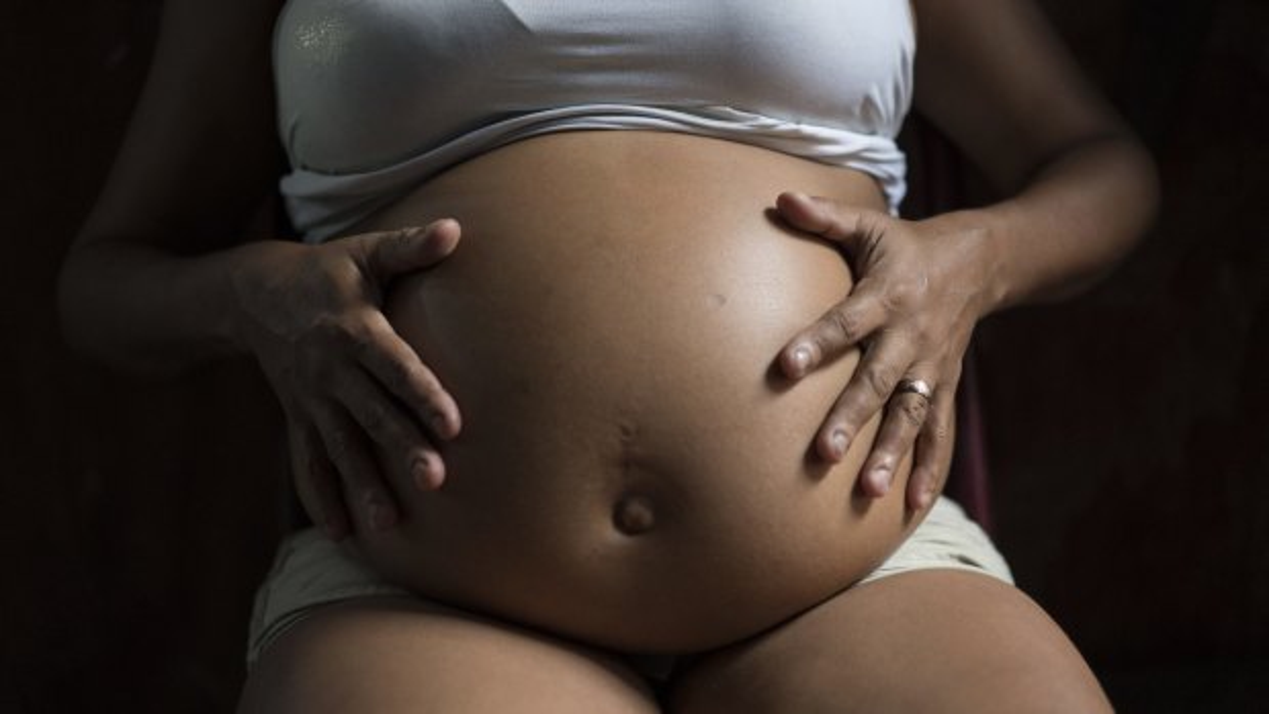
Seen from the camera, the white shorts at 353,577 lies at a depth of 122 centimeters.
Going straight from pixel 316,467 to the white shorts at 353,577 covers 6 centimeters.
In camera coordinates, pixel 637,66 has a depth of 124 centimeters.
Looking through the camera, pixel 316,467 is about 121 centimeters away.
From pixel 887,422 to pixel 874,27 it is 22 centimeters.
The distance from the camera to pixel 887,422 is 120 centimeters.
